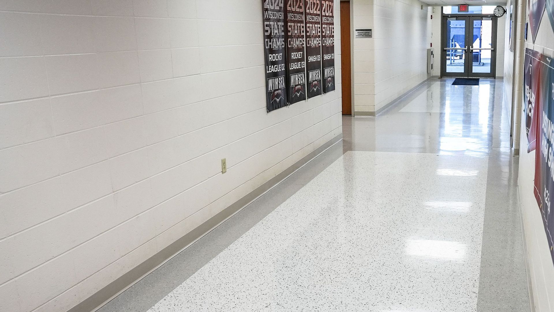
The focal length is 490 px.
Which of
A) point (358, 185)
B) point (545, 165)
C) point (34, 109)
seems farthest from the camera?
point (358, 185)

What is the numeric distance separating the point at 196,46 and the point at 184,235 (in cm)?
148

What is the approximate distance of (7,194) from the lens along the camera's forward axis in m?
2.39

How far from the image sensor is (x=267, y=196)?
5.03m

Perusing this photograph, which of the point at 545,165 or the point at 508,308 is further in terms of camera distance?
the point at 508,308

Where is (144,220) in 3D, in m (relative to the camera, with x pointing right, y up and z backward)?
(-0.91, -0.44, -3.37)

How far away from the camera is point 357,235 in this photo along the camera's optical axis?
12.7 feet

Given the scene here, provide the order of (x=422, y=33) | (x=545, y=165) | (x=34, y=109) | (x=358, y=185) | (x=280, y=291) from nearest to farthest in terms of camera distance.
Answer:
1. (x=545, y=165)
2. (x=34, y=109)
3. (x=280, y=291)
4. (x=358, y=185)
5. (x=422, y=33)

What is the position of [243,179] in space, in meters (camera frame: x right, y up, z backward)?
(-0.32, -0.23, -4.71)

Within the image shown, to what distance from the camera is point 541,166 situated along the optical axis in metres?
2.23

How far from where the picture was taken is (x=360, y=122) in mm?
8969

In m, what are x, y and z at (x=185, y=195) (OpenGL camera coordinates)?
(-0.71, -0.31, -3.81)

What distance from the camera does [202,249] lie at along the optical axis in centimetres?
377

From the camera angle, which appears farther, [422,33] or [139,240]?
[422,33]

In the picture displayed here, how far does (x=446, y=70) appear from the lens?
695 inches

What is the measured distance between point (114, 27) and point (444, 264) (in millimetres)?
2637

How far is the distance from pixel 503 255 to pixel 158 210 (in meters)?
2.44

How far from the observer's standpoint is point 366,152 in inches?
261

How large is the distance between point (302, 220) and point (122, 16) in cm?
222

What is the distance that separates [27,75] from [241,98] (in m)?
2.30

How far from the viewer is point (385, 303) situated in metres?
2.83

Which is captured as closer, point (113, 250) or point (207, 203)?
point (113, 250)

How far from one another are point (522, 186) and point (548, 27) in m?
1.99
